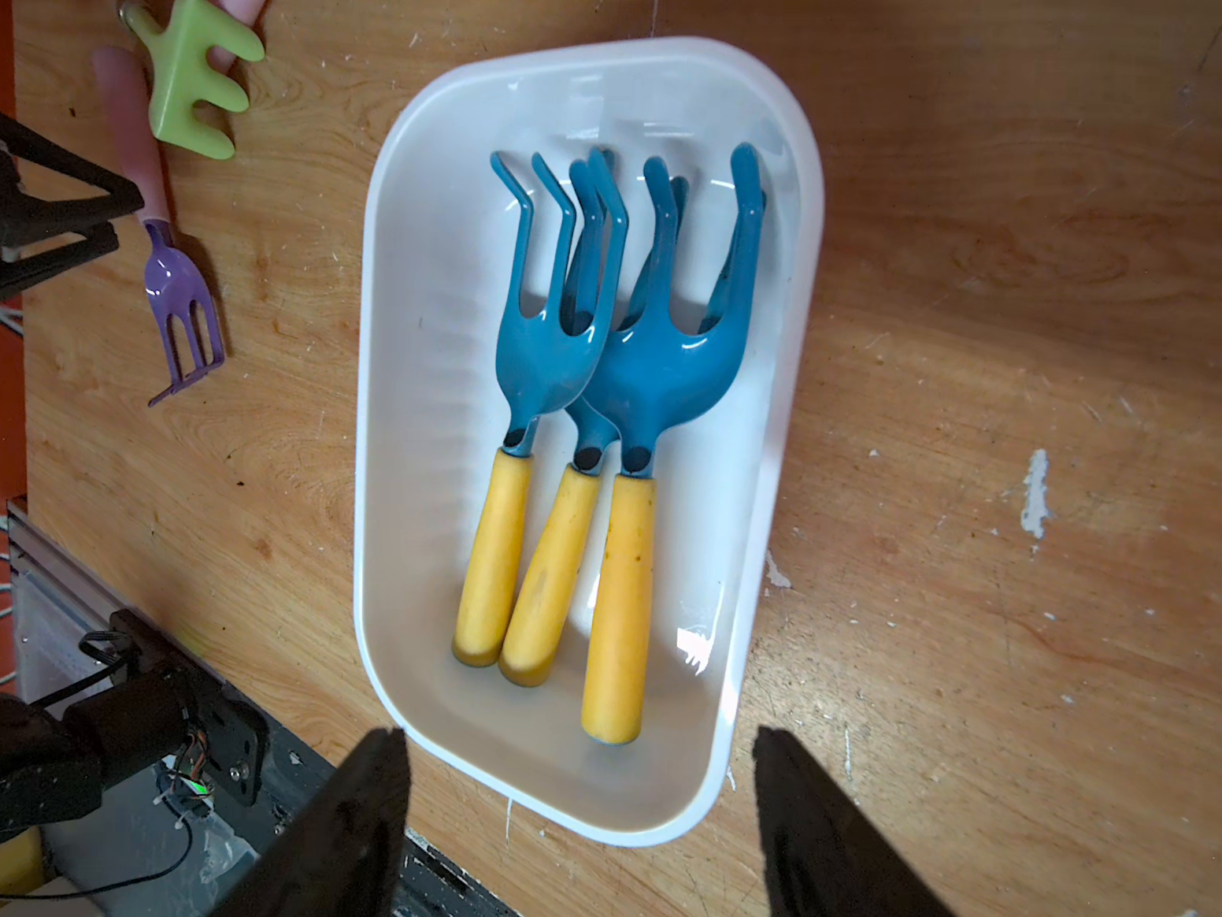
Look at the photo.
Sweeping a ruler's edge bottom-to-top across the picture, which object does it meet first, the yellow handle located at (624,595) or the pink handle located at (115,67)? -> The yellow handle
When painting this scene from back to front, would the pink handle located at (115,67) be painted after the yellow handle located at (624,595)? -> No
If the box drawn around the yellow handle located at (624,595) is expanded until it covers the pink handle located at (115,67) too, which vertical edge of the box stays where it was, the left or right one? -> Right
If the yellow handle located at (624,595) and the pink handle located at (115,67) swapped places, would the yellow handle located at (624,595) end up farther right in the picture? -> No
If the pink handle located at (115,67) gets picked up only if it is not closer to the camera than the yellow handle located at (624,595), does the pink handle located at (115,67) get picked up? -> Yes
